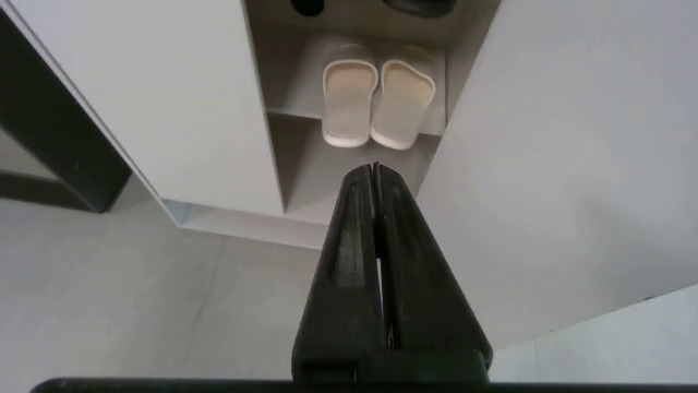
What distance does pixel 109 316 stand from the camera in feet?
2.463

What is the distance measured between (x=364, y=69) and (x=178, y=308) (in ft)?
2.023

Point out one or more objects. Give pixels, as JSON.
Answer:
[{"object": "cream slippers", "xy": [401, 100]}]

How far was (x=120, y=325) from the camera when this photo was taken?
0.740 m

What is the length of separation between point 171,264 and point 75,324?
0.710 feet

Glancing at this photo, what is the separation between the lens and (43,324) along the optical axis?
2.440ft

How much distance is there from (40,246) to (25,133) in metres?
0.330

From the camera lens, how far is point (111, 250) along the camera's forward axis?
82.7cm

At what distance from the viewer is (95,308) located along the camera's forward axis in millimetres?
759

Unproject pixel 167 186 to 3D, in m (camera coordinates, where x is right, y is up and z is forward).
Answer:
(-0.346, 0.017, 0.690)

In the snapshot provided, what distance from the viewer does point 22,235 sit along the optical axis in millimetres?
843

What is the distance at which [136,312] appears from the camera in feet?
2.474

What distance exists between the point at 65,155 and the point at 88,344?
388 millimetres

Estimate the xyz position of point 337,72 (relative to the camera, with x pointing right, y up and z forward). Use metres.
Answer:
(-0.014, 0.203, 0.591)

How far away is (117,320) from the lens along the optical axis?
74.5cm
